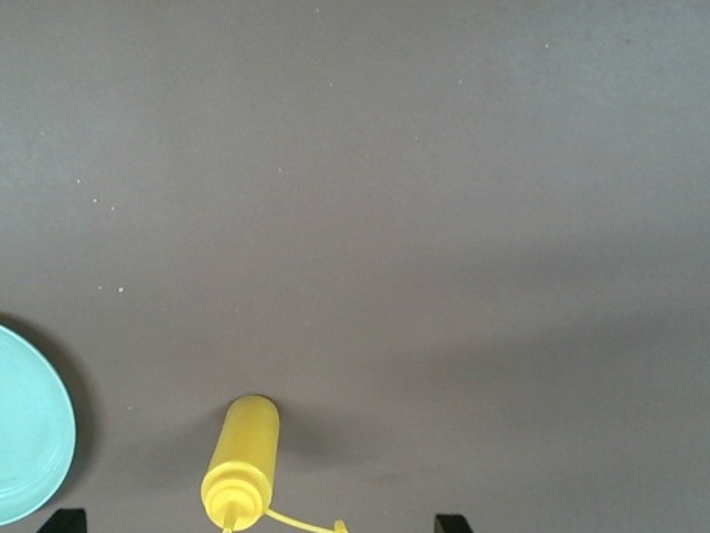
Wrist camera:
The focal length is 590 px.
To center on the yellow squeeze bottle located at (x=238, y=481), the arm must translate left.
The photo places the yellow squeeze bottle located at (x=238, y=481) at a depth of 38 centimetres.
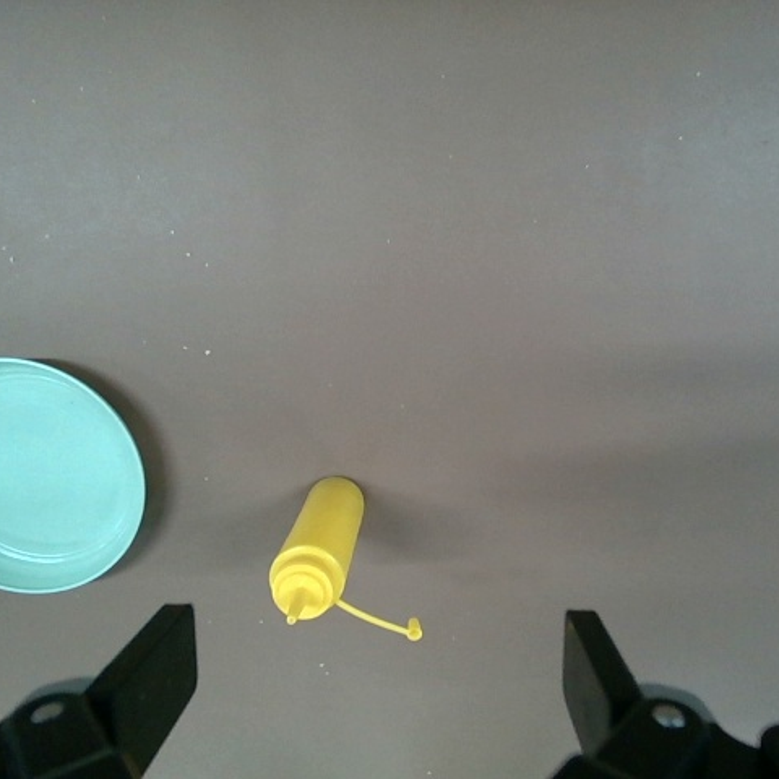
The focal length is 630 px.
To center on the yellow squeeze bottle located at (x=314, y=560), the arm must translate left.
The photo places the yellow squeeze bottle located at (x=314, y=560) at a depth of 39 centimetres.
